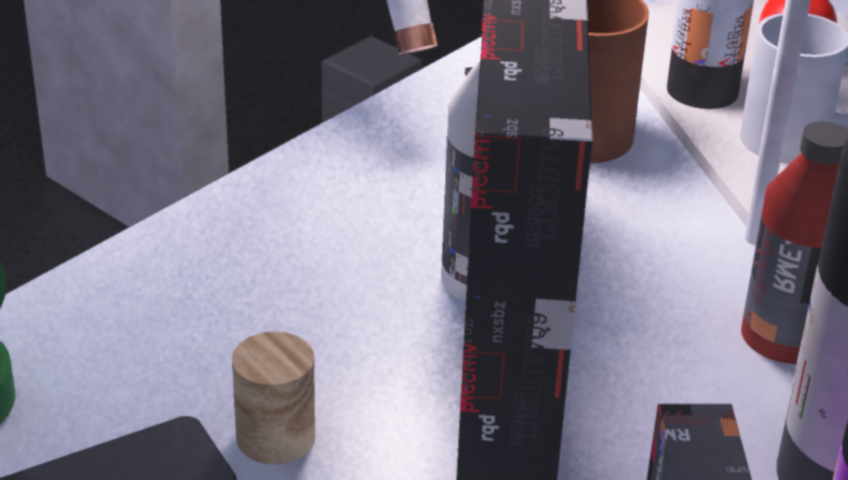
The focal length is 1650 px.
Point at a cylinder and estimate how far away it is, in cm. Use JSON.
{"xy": [274, 397], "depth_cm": 98.3}
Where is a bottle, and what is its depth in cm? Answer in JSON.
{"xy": [791, 245], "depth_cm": 105.5}
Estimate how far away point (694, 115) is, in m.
1.34
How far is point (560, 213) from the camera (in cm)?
81.5
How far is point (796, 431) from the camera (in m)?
0.98
